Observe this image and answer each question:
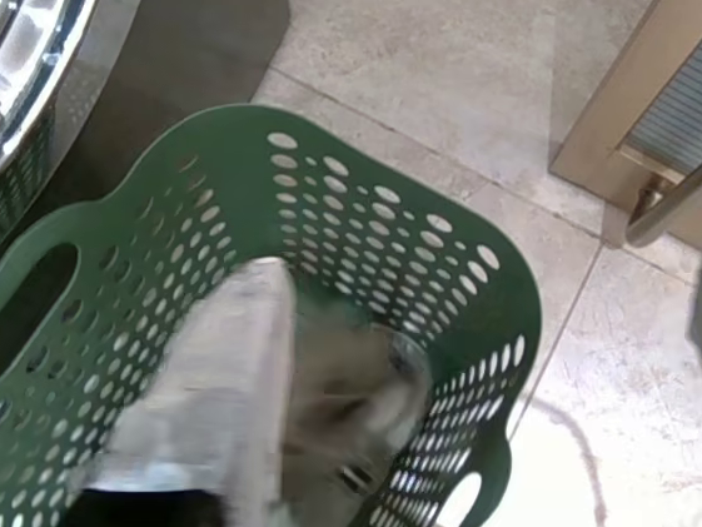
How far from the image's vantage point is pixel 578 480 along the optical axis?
2.528 feet

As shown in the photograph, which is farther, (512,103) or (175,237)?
(512,103)

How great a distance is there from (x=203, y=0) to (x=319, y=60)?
0.810 ft

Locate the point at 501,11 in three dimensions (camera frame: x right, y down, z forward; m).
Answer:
(0.172, -0.283, 0.916)

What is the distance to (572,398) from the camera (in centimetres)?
79.2

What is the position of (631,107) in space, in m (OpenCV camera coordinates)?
(0.240, -0.134, 0.679)

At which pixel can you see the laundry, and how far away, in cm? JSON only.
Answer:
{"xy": [351, 403], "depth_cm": 71.1}

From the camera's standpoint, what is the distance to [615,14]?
920 mm

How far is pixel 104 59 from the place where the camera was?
513 mm

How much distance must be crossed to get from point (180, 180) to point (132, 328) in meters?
0.130

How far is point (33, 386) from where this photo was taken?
1.777 feet

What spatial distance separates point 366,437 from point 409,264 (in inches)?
6.96

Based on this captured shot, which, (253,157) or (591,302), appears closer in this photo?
(253,157)

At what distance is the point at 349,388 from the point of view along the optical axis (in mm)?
711

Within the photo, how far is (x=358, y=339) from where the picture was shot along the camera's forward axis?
2.409ft

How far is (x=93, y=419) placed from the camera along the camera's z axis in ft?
2.112

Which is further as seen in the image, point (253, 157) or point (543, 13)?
point (543, 13)

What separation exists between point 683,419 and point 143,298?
53.3cm
